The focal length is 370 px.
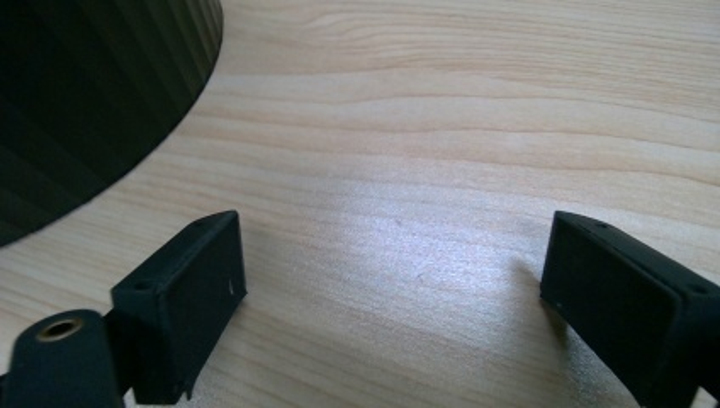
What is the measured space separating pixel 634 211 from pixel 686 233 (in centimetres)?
1.4

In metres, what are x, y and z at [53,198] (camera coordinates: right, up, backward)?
(-0.091, 0.002, -0.109)

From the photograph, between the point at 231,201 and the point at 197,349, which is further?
the point at 231,201

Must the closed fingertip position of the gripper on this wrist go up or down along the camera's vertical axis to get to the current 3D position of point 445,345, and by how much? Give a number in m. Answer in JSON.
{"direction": "down", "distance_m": 0.030}

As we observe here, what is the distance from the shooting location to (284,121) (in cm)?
13.3

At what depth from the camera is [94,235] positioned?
0.371 ft

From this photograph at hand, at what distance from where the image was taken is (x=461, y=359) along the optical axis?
9.3 centimetres

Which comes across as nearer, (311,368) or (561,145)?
(311,368)

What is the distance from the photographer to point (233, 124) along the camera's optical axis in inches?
5.24

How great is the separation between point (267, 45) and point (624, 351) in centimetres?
15.4

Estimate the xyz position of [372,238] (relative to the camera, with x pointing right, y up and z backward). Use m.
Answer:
(0.004, -0.010, -0.109)

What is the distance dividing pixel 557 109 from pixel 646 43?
5.5 centimetres

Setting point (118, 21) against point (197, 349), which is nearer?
point (197, 349)

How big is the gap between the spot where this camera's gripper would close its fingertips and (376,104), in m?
0.05

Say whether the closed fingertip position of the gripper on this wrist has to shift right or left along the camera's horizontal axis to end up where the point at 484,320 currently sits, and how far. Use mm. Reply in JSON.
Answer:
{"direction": "right", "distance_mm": 24}

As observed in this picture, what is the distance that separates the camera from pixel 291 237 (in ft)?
0.36

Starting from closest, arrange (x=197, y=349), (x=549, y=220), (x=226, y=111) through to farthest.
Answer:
(x=197, y=349), (x=549, y=220), (x=226, y=111)

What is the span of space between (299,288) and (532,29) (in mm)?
140

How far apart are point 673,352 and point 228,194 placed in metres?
0.11

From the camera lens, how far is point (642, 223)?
10.9 centimetres

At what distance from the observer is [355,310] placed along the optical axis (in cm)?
9.9

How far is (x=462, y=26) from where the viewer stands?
6.09 inches

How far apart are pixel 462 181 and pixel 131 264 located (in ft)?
0.34

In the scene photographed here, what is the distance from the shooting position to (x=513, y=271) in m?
0.10

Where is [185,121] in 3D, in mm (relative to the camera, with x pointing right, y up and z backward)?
(-63, 30, -134)

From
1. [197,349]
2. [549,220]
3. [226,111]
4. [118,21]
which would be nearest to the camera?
[197,349]

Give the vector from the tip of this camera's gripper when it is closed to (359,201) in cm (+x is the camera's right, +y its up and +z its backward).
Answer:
(-0.9, 0.7, -0.3)
